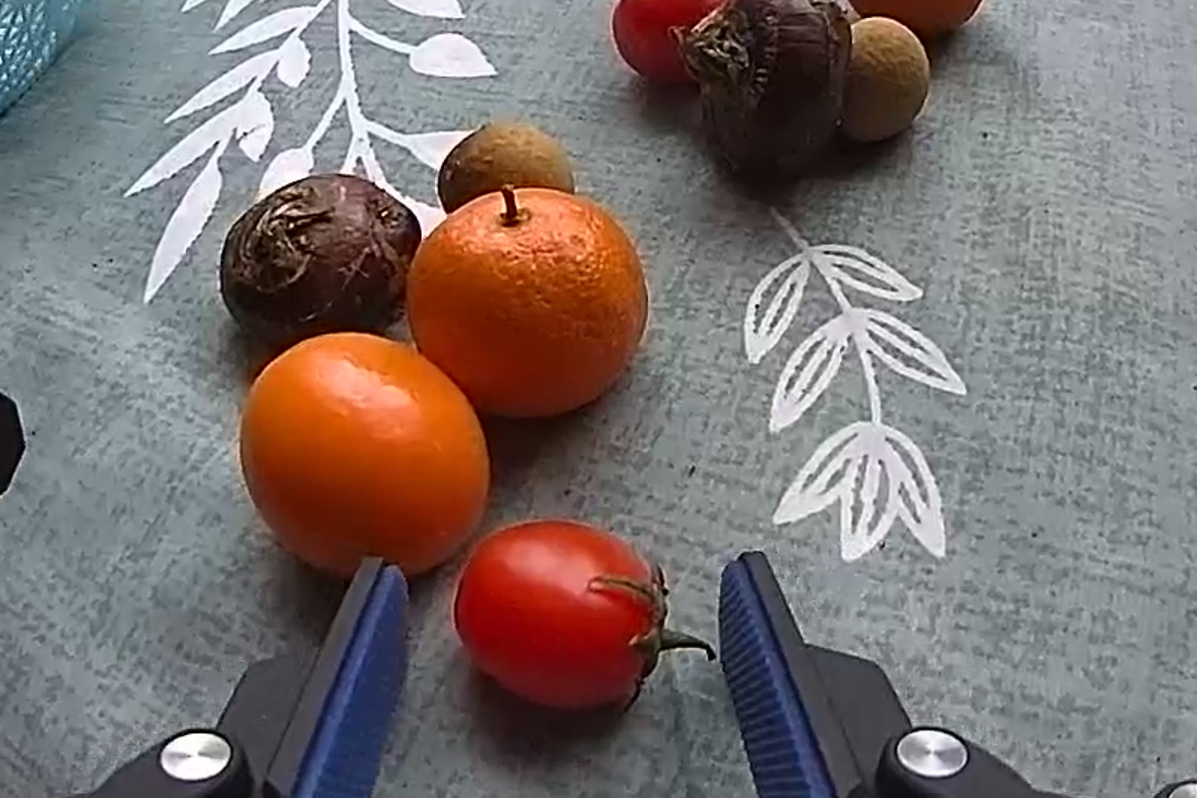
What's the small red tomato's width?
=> 27 mm.
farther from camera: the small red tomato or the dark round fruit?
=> The dark round fruit.
